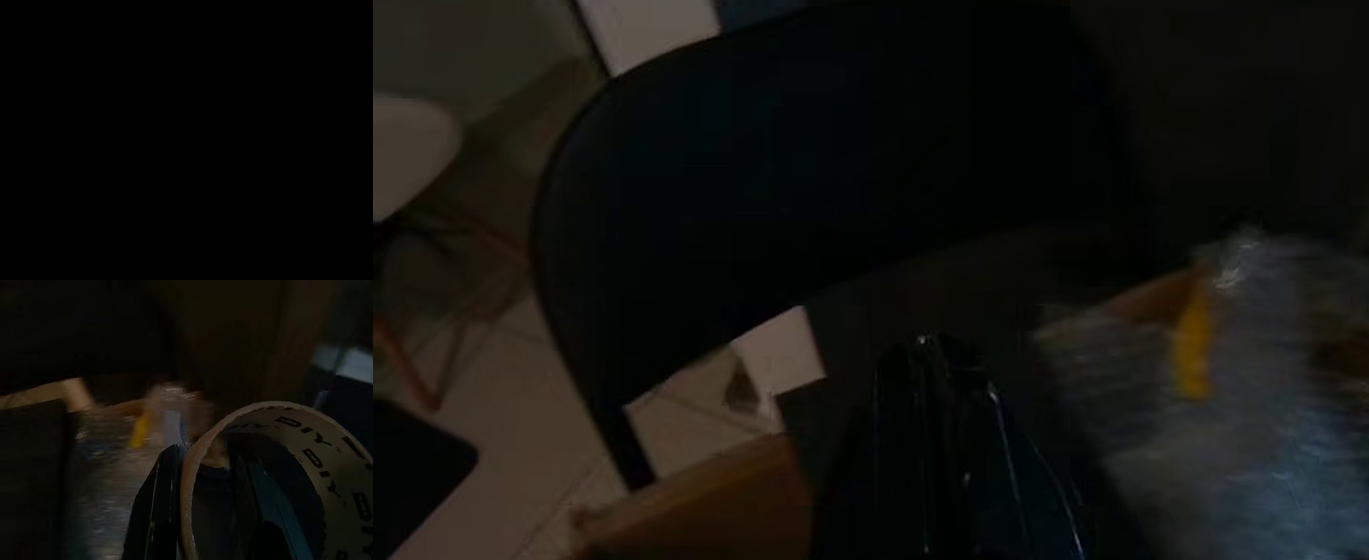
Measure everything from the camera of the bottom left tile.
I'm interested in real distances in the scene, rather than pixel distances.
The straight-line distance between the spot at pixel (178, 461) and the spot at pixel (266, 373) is 354 millimetres.
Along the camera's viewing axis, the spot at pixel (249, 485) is 75 millimetres out.
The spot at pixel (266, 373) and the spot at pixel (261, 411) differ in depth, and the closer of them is the spot at pixel (261, 411).
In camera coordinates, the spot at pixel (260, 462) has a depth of 83 millimetres.
